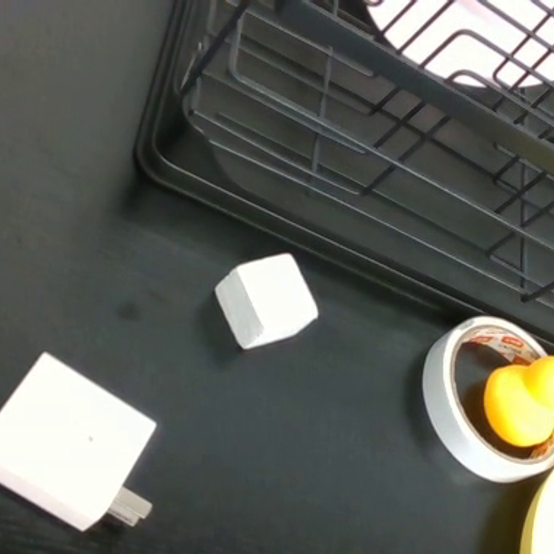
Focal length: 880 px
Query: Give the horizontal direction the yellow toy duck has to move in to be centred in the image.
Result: left
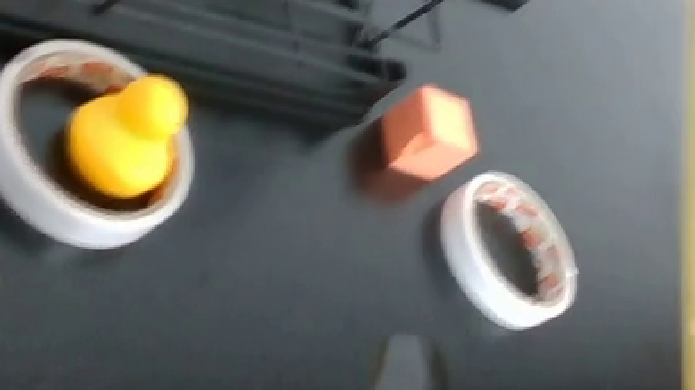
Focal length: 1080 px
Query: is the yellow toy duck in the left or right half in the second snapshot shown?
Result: left
